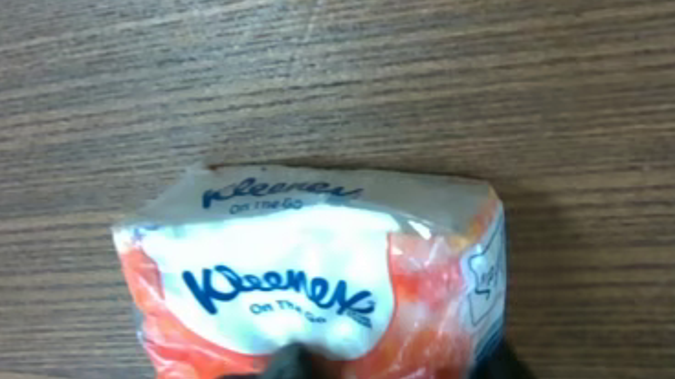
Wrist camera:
Q1. The point at (87, 363) or the point at (420, 332), farther from camera?
A1. point at (87, 363)

Q2. What's the z-distance of the point at (576, 268) from the camera (centimetres)? No need to be exact. Leave out the unit.
A2. 10

Q3. What's the 3D distance the point at (431, 101) to the point at (202, 123) (centimetres)? No need to be exact. Leave out the unit.
A3. 4

Q4. Relative to the camera, is the point at (312, 301) nearer than the point at (202, 123)?
A4. yep

Q5. Tell me how far into the scene the point at (158, 94) sits, measured from the camera. (Unit: centimetres) No need to be exact. Leave out the unit.
A5. 11

Q6. How far back from the lens is the point at (431, 101) (centimetres)? No need to be exact. Leave out the unit.
A6. 10

